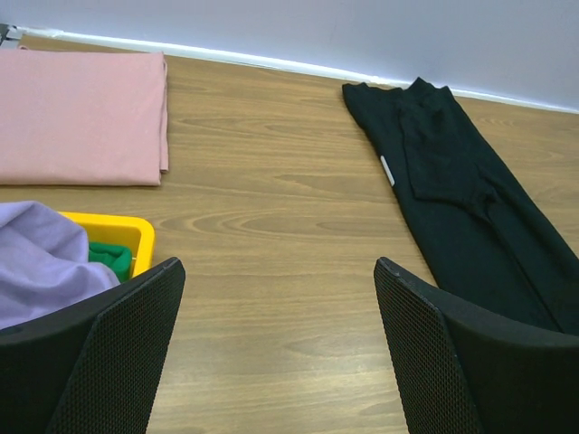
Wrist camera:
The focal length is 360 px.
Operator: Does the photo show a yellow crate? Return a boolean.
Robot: true
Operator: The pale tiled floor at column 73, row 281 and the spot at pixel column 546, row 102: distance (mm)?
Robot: not in frame
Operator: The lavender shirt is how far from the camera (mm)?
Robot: 233
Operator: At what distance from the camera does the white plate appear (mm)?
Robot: no white plate in view
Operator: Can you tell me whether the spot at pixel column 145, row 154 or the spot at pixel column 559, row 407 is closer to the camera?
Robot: spot at pixel column 559, row 407
